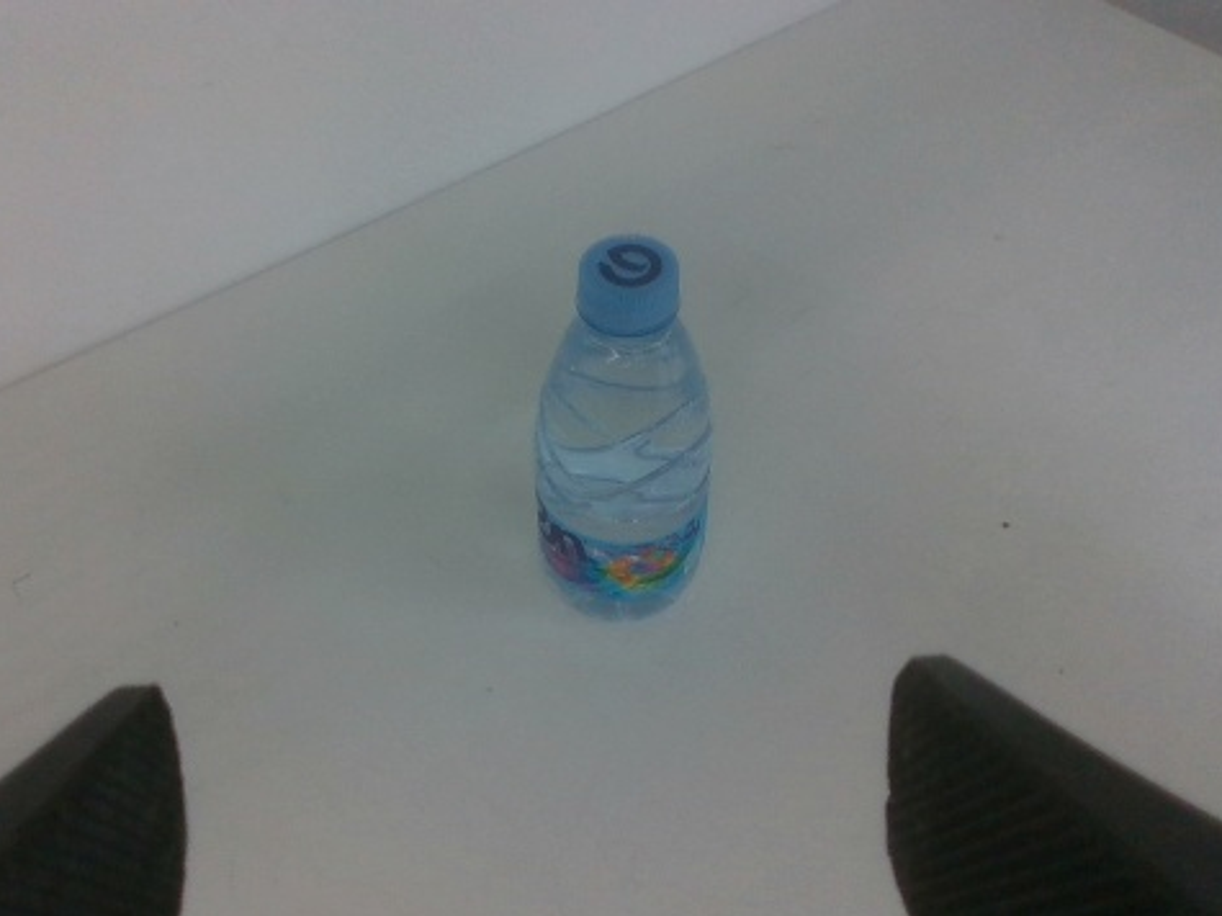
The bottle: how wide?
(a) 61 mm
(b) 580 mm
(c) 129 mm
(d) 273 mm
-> (a) 61 mm
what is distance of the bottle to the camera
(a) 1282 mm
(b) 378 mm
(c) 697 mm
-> (b) 378 mm
